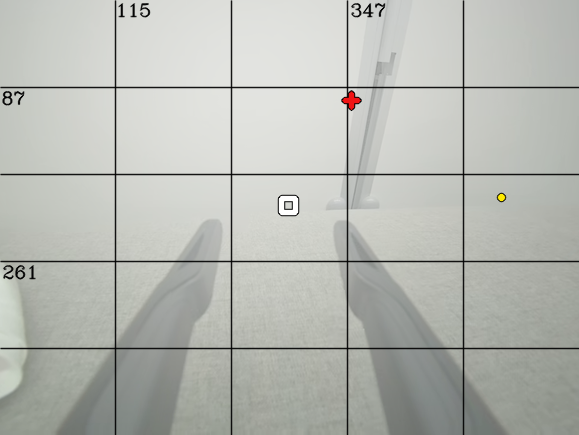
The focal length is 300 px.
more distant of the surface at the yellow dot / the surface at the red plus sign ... surface at the yellow dot
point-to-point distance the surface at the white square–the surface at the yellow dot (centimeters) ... 47.8
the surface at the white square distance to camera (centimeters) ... 57.0
